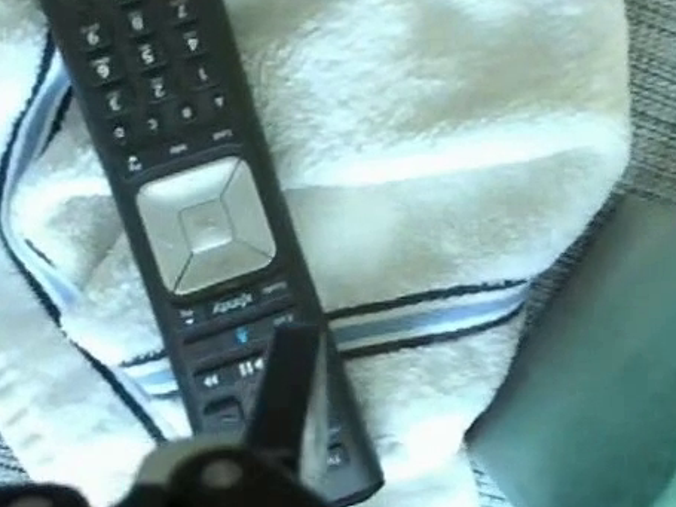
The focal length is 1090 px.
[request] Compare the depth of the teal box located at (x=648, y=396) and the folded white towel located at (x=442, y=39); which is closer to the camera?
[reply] teal box
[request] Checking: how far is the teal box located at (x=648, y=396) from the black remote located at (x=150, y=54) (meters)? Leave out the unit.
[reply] 0.17
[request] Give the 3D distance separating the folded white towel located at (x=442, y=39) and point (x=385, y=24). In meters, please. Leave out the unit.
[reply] 0.02
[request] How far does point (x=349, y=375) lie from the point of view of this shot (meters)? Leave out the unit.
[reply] 0.33
